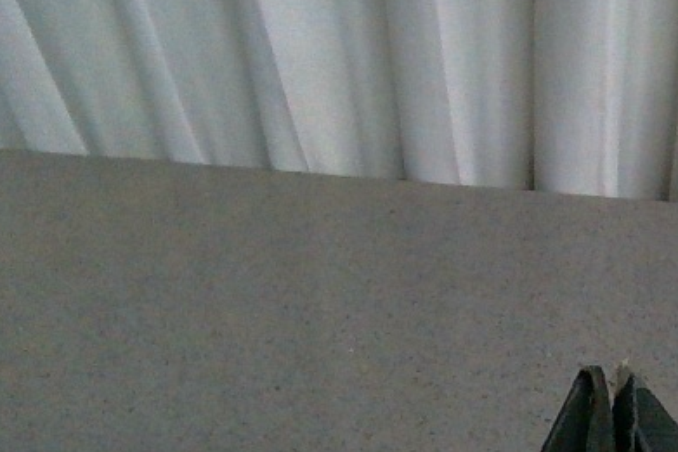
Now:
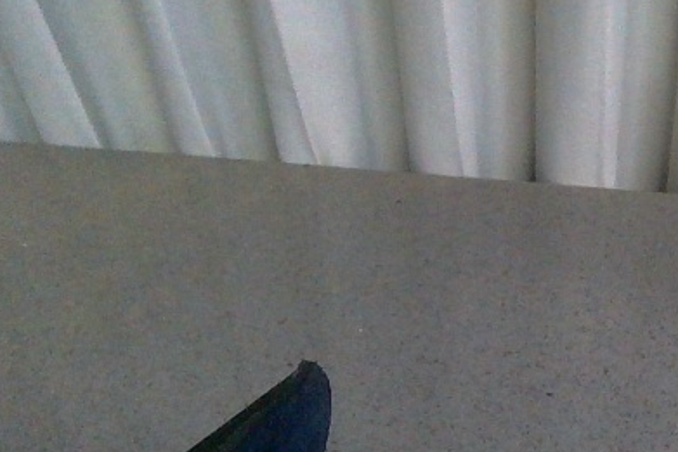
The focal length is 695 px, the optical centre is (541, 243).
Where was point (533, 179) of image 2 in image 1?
[531, 185]
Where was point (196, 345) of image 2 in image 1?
[180, 366]
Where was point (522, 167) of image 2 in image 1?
[521, 171]
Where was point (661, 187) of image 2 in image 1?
[664, 193]
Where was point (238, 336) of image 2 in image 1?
[224, 357]
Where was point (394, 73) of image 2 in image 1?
[388, 78]
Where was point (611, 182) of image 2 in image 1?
[612, 189]
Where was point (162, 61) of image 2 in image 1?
[148, 66]
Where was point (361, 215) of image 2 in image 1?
[354, 226]
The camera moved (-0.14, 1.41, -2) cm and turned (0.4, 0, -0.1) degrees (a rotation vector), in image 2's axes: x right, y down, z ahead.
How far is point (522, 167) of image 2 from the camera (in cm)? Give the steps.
In image 1: (521, 171)
Lens distortion: small
With the camera's turn undone = (521, 171) rotated by (-0.4, 0, 0.1) degrees = (521, 176)
Parallax in y = 176 − 167 = 9 px, too small to triangulate
Depth ≈ 70.7 cm
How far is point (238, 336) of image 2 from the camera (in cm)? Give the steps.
In image 1: (224, 357)
Lens distortion: small
With the camera's turn undone = (224, 357) rotated by (-0.4, 0, 0.1) degrees = (223, 361)
Parallax in y = 361 − 336 = 25 px
Pixels from centre = 361 − 243 = 118 px
Depth = (focal length × move down − pixels from centre × move ahead) ÷ parallax = (695 × 1.41 − 118 × (-2)) ÷ 25 = (979.95 − (-236)) ÷ 25 = 1215.95 ÷ 25 = 48.6 cm
